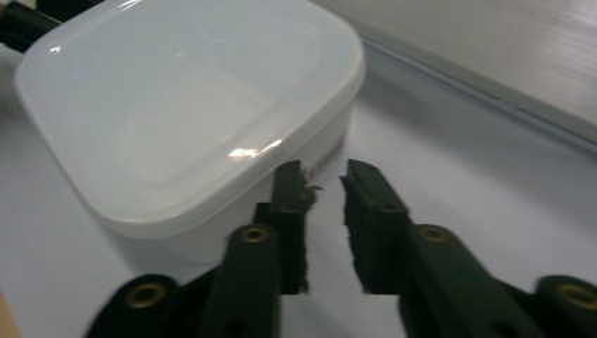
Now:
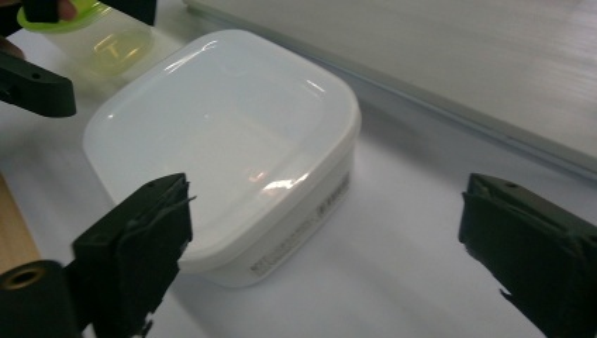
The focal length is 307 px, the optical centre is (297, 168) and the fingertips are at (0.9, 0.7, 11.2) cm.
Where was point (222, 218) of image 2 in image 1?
[185, 175]
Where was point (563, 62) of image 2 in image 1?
[579, 32]
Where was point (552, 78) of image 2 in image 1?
[566, 46]
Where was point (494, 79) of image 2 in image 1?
[504, 45]
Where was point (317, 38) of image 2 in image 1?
out of view
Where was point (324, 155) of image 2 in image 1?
[315, 109]
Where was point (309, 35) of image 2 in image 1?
out of view
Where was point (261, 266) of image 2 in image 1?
[233, 239]
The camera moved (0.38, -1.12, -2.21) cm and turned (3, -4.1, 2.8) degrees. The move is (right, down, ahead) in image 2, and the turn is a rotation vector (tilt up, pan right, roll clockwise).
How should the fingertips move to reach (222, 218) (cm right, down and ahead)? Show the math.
Match in image 1: (185, 175)
Lens distortion: small
Without the rotation = (185, 175) rotated by (-3, 4.1, -2.8) degrees = (210, 196)
Disparity in y = 196 - 218 = -22 px
Pixels from centre = 196 - 168 = 28 px
Depth = (focal length * move down - pixels from centre * move ahead) / disparity = (307 * (-1.12) - 28 * (-2.21)) / (-22) = (-343.84 - (-61.88)) / (-22) = -281.96 / (-22) = 12.8 cm
Right of the camera = (x - centre x) * depth / focal length = (222 - 297) * 12.8 / 307 = -3.1 cm
Down from the camera = (y - centre y) * depth / focal length = (218 - 168) * 12.8 / 307 = 2.1 cm
From the fingertips = (right, down, depth) - fingertips = (-3.1, 2.1, 12.8) - (0.9, 0.7, 11.2) = (-4.0, 1.4, 1.6) cm
If I closed now, would that point be between the fingertips? no
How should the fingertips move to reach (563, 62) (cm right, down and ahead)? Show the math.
Match in image 1: (579, 32)
Lens distortion: small
Without the rotation = (579, 32) rotated by (-3, 4.1, -2.8) degrees = (608, 27)
Disparity in x = 608 - 563 = 45 px
Pixels from centre = 608 - 297 = 311 px
Depth = (focal length * move right - pixels from centre * move ahead) / disparity = (307 * 0.38 - 311 * (-2.21)) / 45 = (116.66 - (-687.31)) / 45 = 803.97 / 45 = 17.9 cm
Right of the camera: about 15.7 cm
Down from the camera: about -6.2 cm
From the fingertips = (right, down, depth) - fingertips = (15.7, -6.2, 17.9) - (0.9, 0.7, 11.2) = (14.8, -6.9, 6.7) cm
If I closed now, would that point be between the fingertips? no
